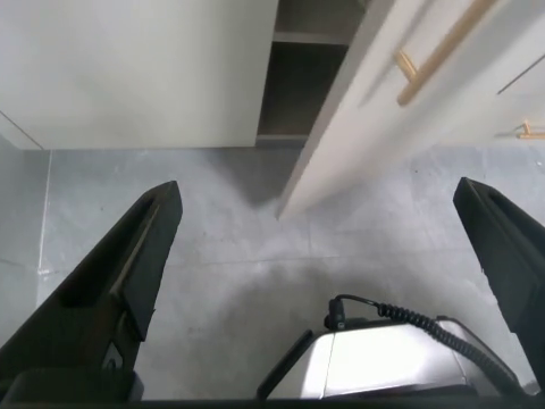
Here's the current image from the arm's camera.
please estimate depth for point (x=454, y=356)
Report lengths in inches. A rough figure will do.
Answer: ~22 in
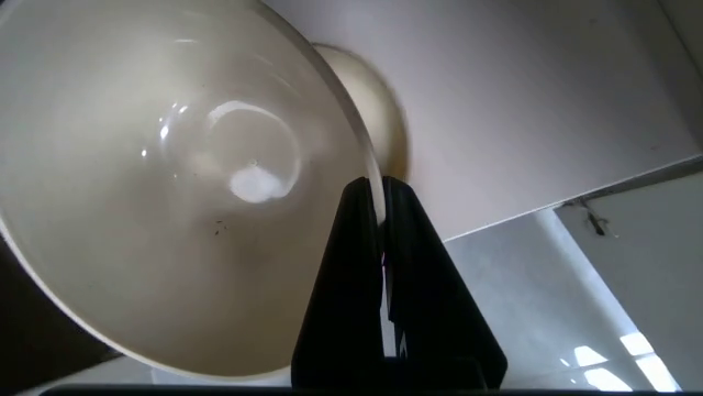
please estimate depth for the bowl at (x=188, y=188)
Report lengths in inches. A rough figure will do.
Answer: ~7 in
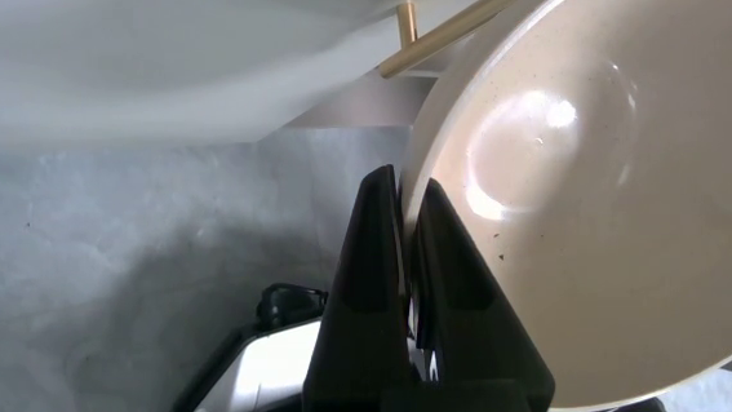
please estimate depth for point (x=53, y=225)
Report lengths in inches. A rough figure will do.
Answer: ~25 in
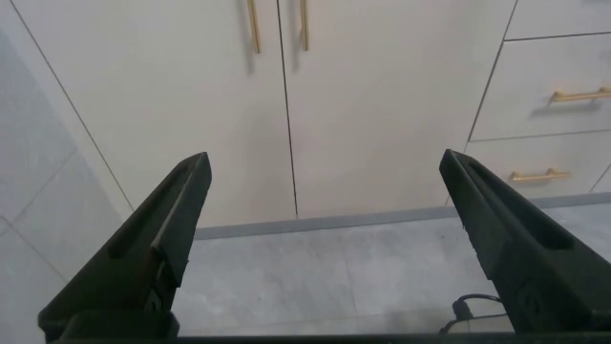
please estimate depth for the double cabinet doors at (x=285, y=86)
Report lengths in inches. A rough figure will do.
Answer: ~23 in
